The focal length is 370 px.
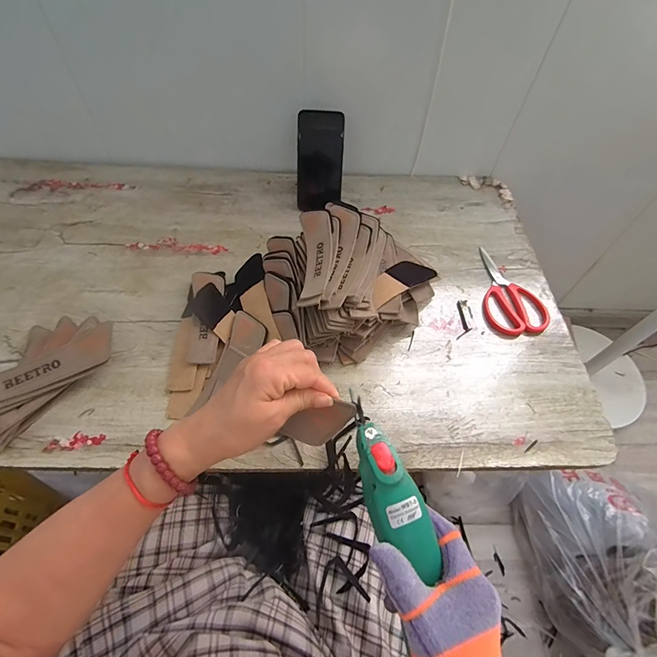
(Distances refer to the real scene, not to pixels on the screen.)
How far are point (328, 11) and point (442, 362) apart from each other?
57.4 cm

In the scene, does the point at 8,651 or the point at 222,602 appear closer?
the point at 8,651

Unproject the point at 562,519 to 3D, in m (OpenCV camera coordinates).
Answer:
(0.490, 0.400, 0.777)

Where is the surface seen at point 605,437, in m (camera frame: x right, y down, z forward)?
(0.368, 0.145, 0.492)

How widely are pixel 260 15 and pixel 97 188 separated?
0.540 meters

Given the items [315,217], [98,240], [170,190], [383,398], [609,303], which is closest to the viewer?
[383,398]

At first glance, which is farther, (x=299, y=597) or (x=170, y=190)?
(x=170, y=190)

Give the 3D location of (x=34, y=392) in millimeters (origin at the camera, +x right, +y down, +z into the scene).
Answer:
(-362, 79, 457)

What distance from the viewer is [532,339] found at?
0.582 m

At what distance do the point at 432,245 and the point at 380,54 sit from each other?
0.336m

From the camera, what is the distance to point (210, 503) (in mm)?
464

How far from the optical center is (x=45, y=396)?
1.517 ft

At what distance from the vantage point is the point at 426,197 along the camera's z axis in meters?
0.766

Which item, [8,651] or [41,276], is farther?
[41,276]

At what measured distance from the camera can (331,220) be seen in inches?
21.67

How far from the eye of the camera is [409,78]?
0.658 meters

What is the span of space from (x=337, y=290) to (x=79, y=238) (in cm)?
49.8

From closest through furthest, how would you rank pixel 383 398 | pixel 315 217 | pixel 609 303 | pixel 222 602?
pixel 222 602 → pixel 383 398 → pixel 315 217 → pixel 609 303

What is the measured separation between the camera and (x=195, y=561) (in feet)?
1.395

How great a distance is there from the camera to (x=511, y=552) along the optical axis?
2.929ft

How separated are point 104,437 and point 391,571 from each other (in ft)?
1.259

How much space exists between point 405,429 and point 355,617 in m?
0.210

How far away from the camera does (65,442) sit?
0.457 meters
